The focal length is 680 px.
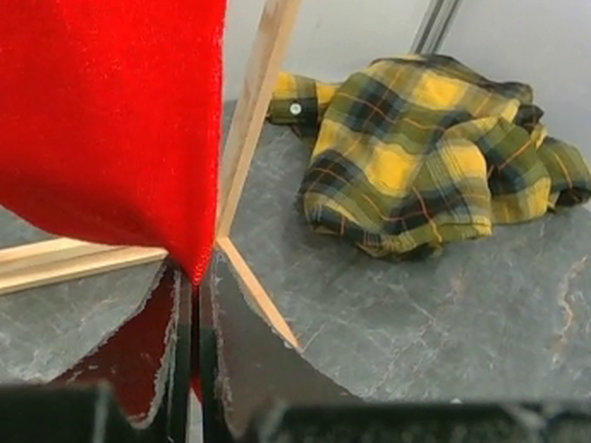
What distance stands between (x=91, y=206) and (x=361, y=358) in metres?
0.46

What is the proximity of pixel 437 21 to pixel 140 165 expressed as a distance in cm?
91.9

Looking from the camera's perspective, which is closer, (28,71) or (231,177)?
(28,71)

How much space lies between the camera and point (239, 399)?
0.238ft

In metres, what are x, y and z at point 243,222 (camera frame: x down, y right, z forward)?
(0.001, -0.052, 0.651)

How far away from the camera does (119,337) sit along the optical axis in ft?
0.31

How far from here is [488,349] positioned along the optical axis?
24.43 inches

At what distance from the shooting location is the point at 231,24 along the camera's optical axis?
2.505 feet

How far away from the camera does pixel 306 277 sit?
62.1cm

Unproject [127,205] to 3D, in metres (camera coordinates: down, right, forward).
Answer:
(-0.003, -0.033, 0.130)

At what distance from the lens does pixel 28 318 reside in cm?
49.6

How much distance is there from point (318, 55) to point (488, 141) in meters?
0.27

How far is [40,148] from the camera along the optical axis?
0.14 m

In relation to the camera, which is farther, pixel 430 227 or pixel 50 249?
pixel 430 227

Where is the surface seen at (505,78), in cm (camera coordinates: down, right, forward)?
(-19.3, 27.9, 93.3)

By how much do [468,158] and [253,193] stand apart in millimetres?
215

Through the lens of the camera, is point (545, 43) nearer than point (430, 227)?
No

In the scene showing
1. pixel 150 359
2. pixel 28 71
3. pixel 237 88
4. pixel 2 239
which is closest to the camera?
pixel 150 359

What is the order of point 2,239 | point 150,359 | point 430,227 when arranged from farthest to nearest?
point 430,227 > point 2,239 > point 150,359

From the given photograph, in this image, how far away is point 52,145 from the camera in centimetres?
13.6

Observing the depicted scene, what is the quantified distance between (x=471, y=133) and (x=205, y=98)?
637 mm

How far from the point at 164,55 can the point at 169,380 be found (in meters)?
0.07

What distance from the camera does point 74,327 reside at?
19.84 inches
